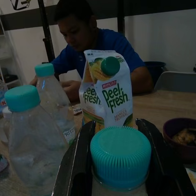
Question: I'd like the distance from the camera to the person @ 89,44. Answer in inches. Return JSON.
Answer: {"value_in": 31.2}

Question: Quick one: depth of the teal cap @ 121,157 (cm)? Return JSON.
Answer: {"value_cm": 6.6}

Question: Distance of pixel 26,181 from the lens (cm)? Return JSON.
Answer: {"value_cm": 18.3}

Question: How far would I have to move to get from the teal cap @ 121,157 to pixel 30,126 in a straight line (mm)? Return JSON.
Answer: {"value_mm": 127}

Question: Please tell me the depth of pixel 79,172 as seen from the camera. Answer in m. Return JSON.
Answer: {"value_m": 0.062}

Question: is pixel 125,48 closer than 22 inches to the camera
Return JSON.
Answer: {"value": false}

